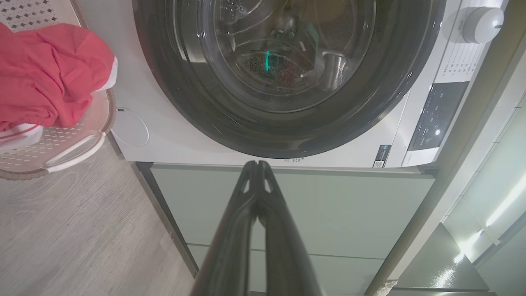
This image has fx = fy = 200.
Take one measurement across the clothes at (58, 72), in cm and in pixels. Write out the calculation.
True size ≈ 17.9 cm
Opposite edges: (58, 24), (58, 127)
Apparent size = 127 - 24 = 103 px
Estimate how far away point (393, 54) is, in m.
0.337
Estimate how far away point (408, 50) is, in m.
0.323
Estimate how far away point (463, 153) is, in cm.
44.7
